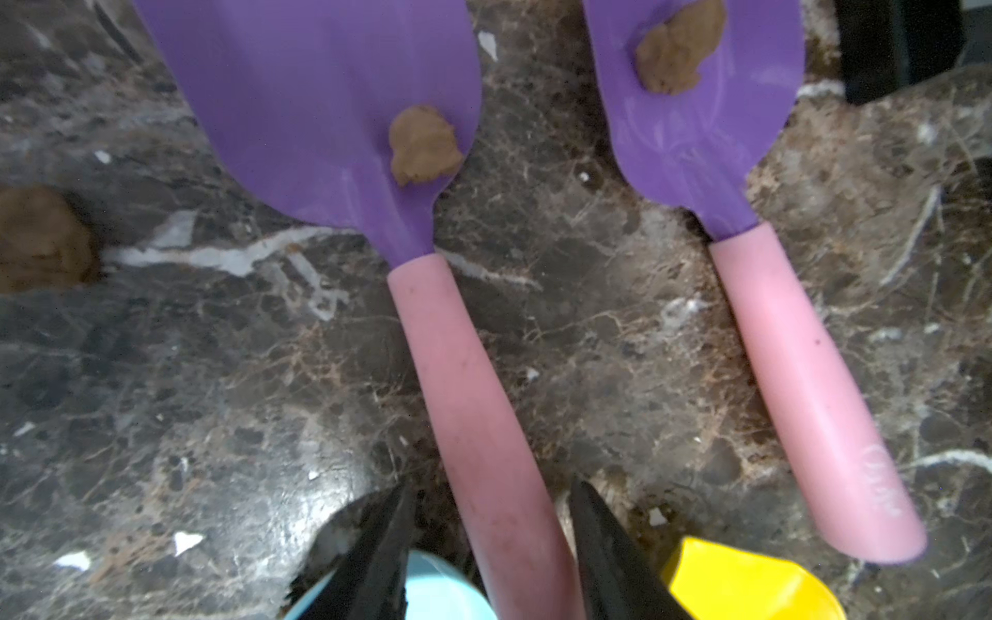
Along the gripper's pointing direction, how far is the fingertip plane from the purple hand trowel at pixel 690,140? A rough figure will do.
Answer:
around 6 centimeters
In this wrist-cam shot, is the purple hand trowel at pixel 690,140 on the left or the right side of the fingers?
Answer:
right
